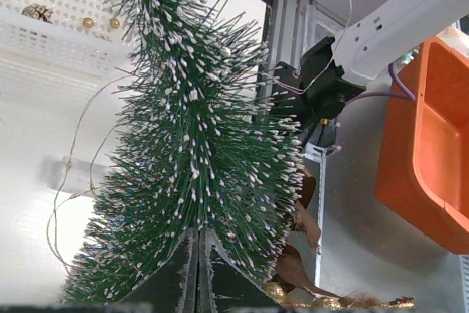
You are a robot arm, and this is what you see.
how far from the frosted tree at pixel <203, 159> are the gripper tips right now
Roughly 3 cm
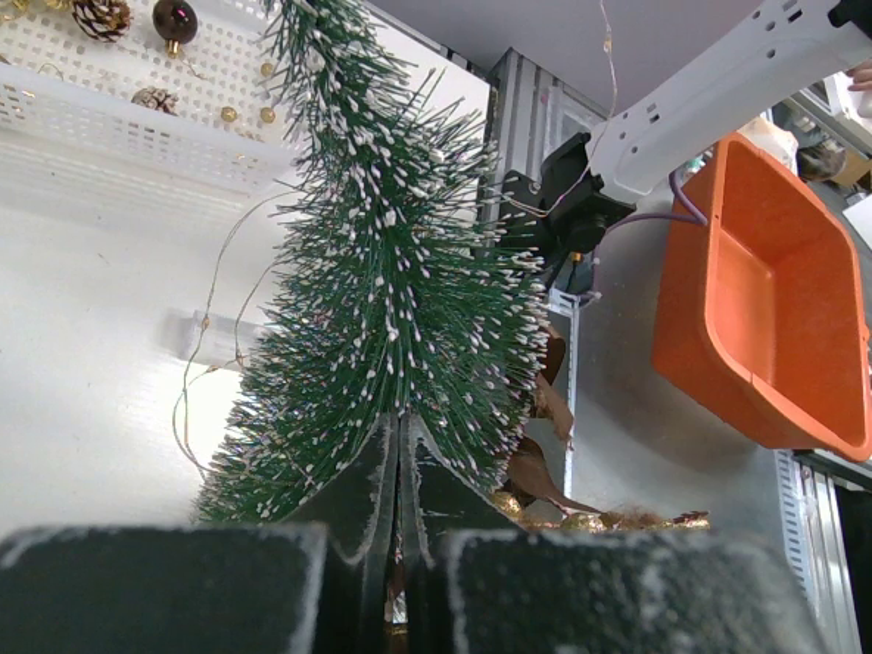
how far from the white basket at pixel <81, 109> are the gripper tips right now
Roughly 36 cm
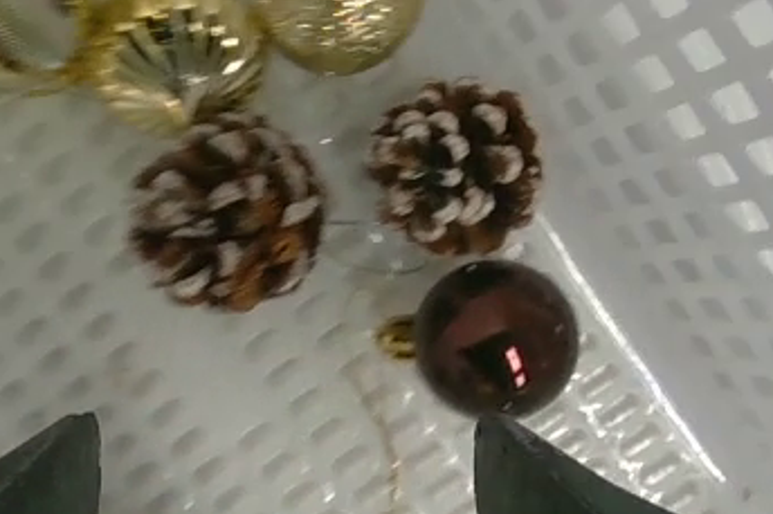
how far from the pine cone at pixel <452, 162> are the gripper tips right now
Roughly 7 cm
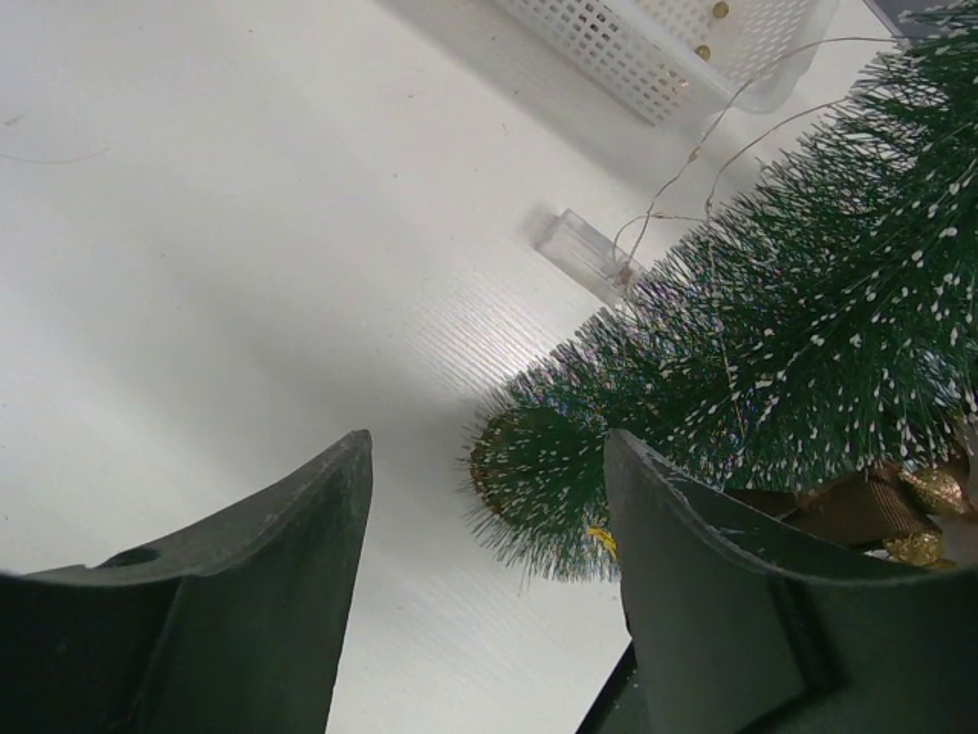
how far from the white basket at pixel <636, 46> are the gripper tips right now
Roughly 38 cm
